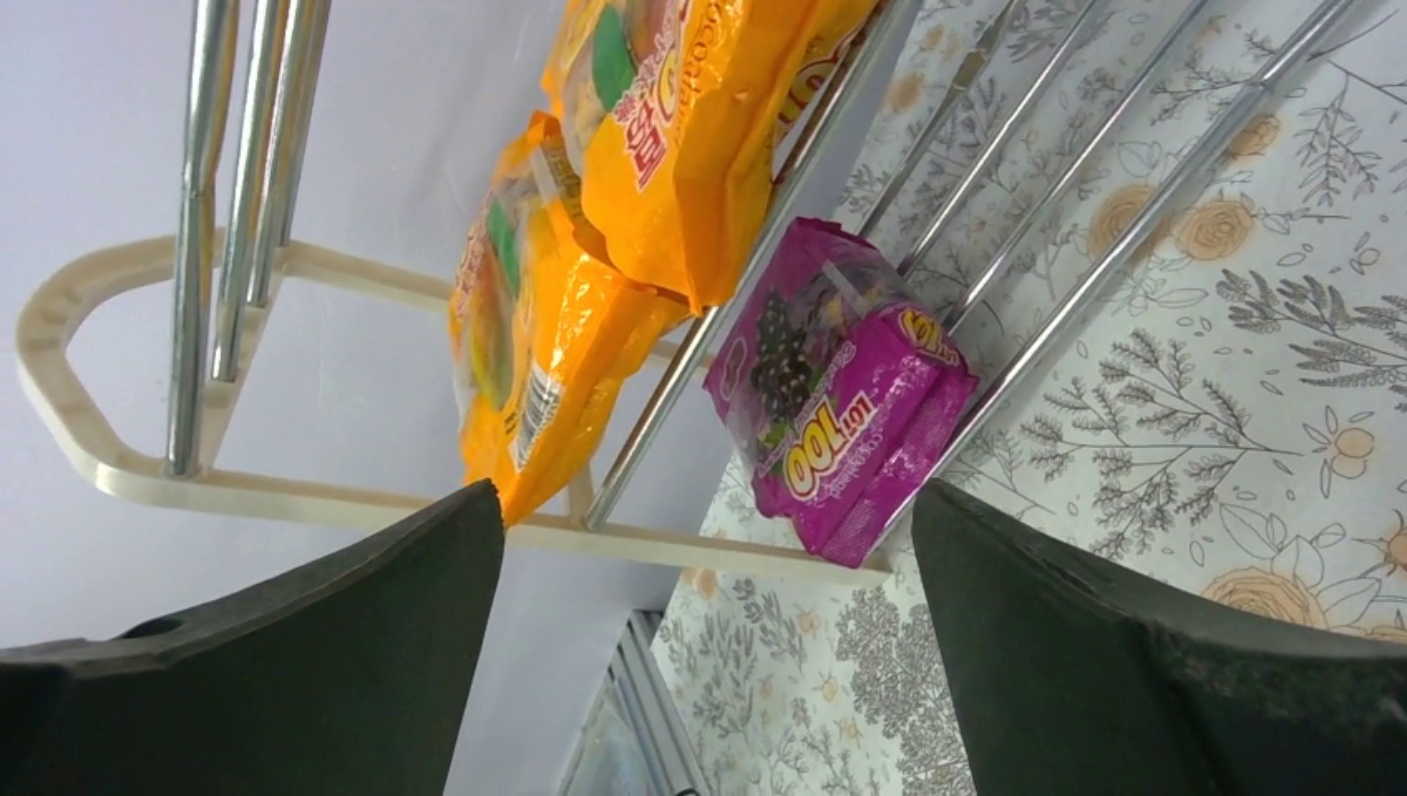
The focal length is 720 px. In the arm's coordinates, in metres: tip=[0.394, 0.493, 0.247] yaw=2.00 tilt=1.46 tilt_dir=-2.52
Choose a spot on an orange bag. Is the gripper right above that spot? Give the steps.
Orange bag: pixel (593, 319)
Spot straight below the gripper: (1273, 608)
Gap right in the picture ≈ -0.070 m
Gap up in the picture ≈ 0.084 m
Picture right, in the arm's axes = (cos(yaw), sin(yaw)) = (cos(2.00), sin(2.00)) = (-0.416, 0.909)
Picture up, in the arm's axes = (-sin(yaw), cos(yaw)) = (-0.909, -0.416)
Move = gap right · picture right + gap up · picture up = -0.070 · (-0.416, 0.909) + 0.084 · (-0.909, -0.416) = (-0.047, -0.099) m
Goal = tip + move = (0.394, 0.493) + (-0.047, -0.099) = (0.347, 0.394) m
Distance to move = √((-0.047)² + (-0.099)²) = 0.110 m
Lined up (within 0.02 m)? 0.110 ≥ 0.02, so no
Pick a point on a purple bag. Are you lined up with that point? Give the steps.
Purple bag: pixel (837, 382)
Spot straight below the gripper: (1273, 608)
Gap right in the picture ≈ -0.117 m
Gap up in the picture ≈ 0.123 m
Picture right, in the arm's axes = (cos(yaw), sin(yaw)) = (cos(2.00), sin(2.00)) = (-0.416, 0.909)
Picture up, in the arm's axes = (-sin(yaw), cos(yaw)) = (-0.909, -0.416)
Move = gap right · picture right + gap up · picture up = -0.117 · (-0.416, 0.909) + 0.123 · (-0.909, -0.416) = (-0.063, -0.158) m
Goal = tip + move = (0.394, 0.493) + (-0.063, -0.158) = (0.331, 0.335) m
Distance to move = √((-0.063)² + (-0.158)²) = 0.170 m
Lined up (within 0.02 m)? 0.170 ≥ 0.02, so no
